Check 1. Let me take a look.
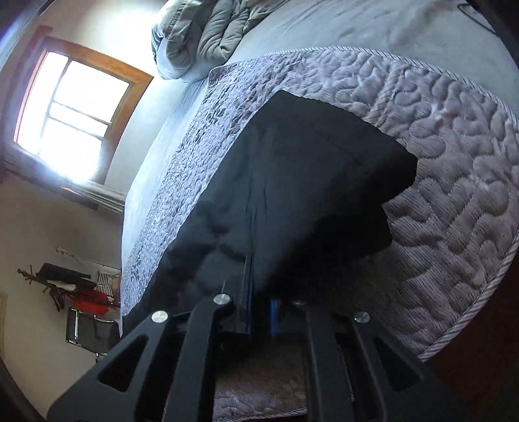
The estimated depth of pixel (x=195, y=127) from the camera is 56 cm.
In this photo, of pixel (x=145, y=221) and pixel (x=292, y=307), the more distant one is pixel (x=145, y=221).
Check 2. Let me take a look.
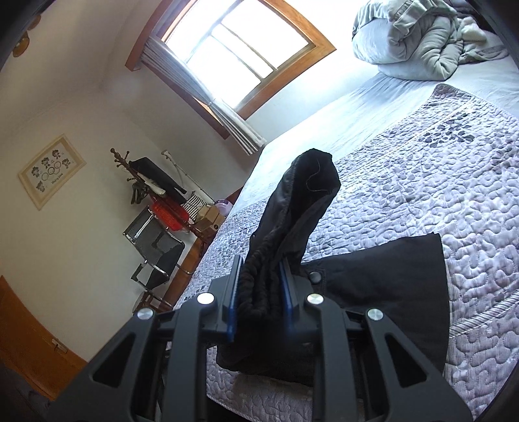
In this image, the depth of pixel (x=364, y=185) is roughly 46 cm.
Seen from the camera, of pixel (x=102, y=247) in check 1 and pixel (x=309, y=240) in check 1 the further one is pixel (x=102, y=247) in check 1.
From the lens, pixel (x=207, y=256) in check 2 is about 88 cm away.
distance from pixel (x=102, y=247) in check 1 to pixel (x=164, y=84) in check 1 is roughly 221 cm
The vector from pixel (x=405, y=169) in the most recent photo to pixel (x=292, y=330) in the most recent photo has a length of 47 cm.
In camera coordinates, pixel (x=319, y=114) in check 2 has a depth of 126 cm.
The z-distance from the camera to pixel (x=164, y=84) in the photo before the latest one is 148 cm.
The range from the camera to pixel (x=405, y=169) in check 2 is 37 cm.
